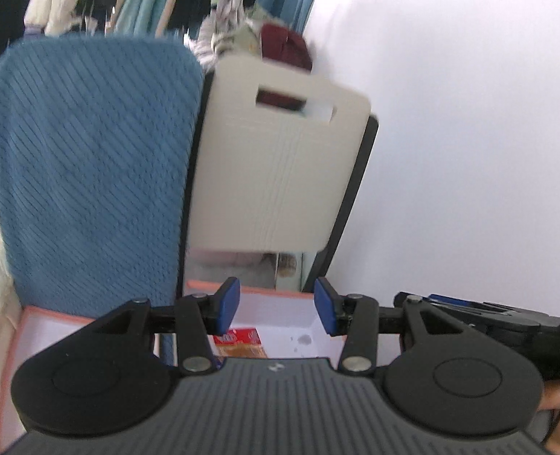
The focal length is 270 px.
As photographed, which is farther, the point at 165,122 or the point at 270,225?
the point at 270,225

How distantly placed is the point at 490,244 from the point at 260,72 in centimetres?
47.9

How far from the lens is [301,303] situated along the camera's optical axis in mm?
578

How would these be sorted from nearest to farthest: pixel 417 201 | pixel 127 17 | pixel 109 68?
pixel 109 68 < pixel 417 201 < pixel 127 17

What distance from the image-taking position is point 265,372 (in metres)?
0.058

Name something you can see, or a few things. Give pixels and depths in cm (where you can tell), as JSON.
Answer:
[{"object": "black-framed mirror", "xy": [351, 196]}, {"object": "cream board", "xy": [274, 167], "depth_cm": 44.9}, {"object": "blue ribbed towel", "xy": [93, 174], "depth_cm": 31.9}, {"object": "white wall", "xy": [460, 138], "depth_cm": 43.9}, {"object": "pink-rimmed box", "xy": [278, 294]}]

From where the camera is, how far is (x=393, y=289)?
1.994 ft

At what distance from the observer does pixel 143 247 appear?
39.7 cm

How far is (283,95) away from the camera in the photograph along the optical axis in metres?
0.397

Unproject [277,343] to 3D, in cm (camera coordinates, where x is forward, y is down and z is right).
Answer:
(53.9, 24.3, -0.6)

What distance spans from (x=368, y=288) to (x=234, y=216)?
42.5 cm

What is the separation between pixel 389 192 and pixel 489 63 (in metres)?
0.404

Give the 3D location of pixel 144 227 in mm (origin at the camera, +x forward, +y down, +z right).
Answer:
(381, 0, -206)

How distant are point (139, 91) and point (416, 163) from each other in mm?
562

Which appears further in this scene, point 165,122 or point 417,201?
point 417,201

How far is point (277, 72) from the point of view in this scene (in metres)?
0.368

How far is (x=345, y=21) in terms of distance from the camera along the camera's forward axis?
81.6cm

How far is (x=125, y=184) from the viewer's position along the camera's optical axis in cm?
34.3
